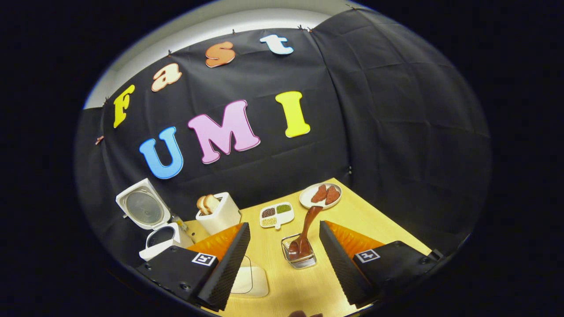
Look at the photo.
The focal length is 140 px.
> From the camera, how far is the worktop near (374,228) in millimeters? Roughly is fine. Reply in plain English.
Estimated at 344 mm.
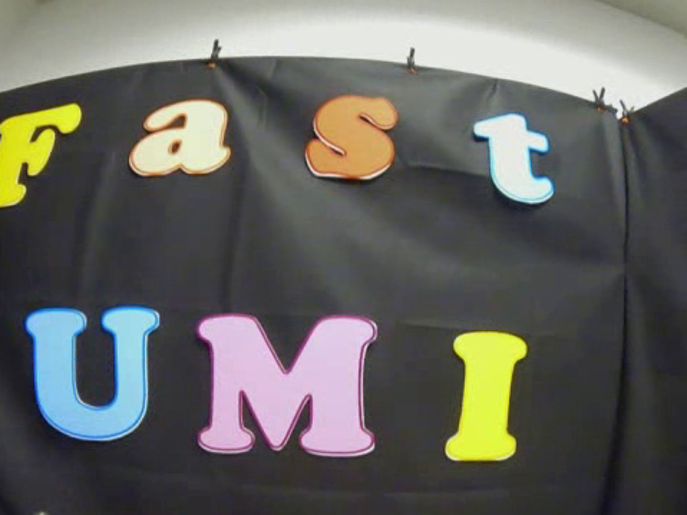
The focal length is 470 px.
> From the camera, how far is pixel (366,191) in millimeters? Roughly is fine. Reply in plain English.
Estimated at 1043 mm.
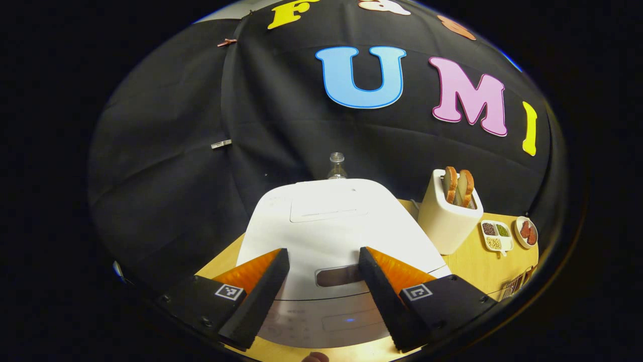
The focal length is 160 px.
> From the camera, how far is the toaster near (448,220) in millimeters? Roughly is fine. Reply in plain English.
Estimated at 260 mm.
